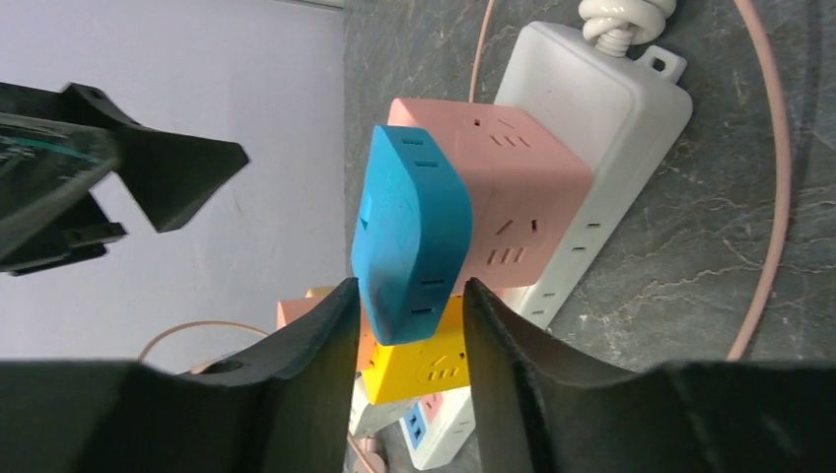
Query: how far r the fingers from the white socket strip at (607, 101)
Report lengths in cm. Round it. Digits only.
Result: 9
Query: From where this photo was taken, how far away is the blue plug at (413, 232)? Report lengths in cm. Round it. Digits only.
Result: 11
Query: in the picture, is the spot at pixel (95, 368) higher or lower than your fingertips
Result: lower
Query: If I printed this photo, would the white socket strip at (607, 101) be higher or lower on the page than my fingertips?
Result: higher
